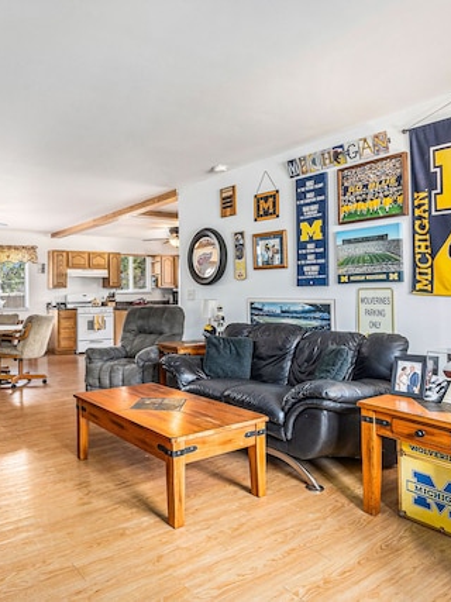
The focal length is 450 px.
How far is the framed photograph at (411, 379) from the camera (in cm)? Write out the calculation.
Edge pixels: (409, 354), (409, 397)
Real size ≈ 23.5 cm
Size in the image = 397 - 354 = 43 px
Distance = focal length · real size / size in the image = 450 · 23.5 / 43 = 245.9 cm
